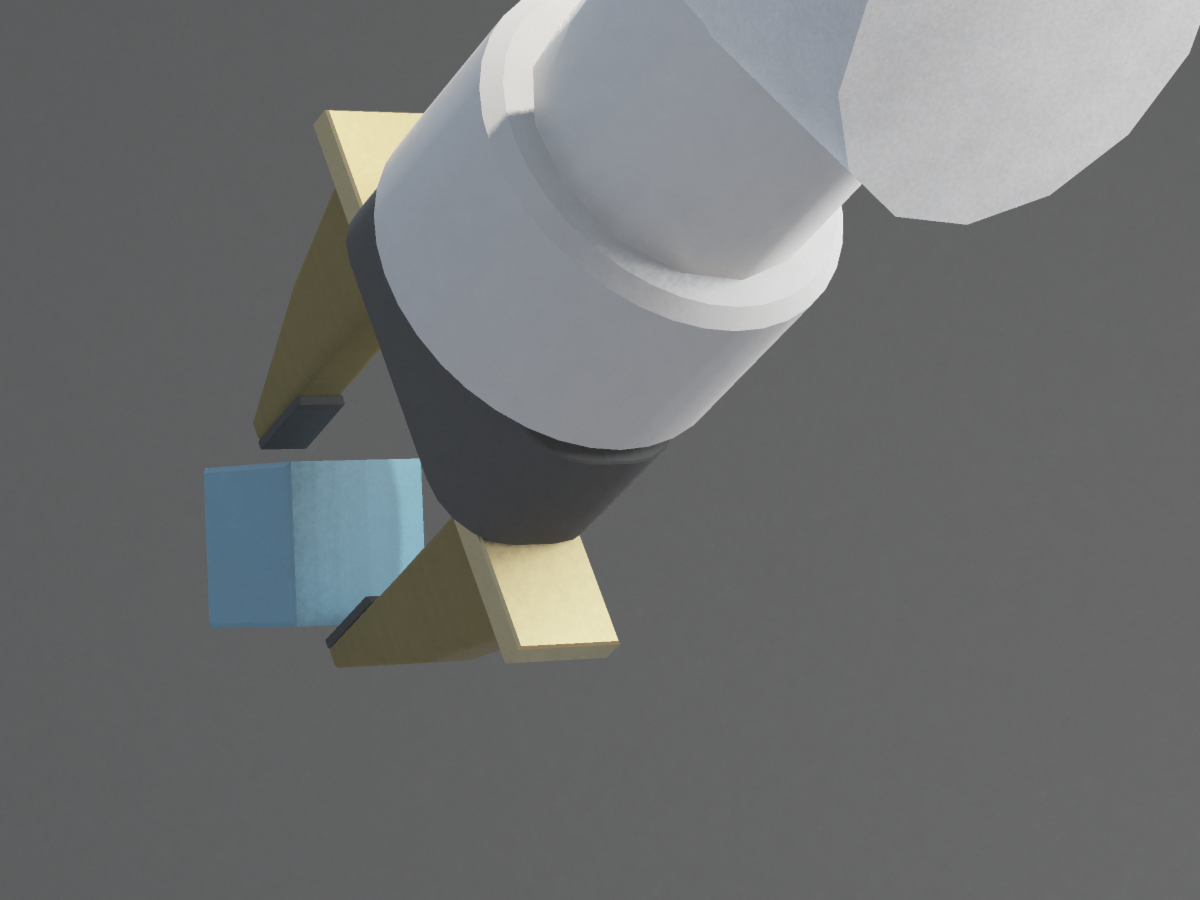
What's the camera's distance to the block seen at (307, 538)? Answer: 84.0 cm
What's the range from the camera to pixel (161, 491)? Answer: 116.5 cm
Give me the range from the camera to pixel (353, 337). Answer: 84.1 cm
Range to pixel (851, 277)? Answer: 124.5 cm
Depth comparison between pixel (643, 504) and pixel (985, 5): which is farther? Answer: Pixel (643, 504)
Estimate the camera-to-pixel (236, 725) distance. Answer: 110.1 cm
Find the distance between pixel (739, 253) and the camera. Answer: 74.6 cm
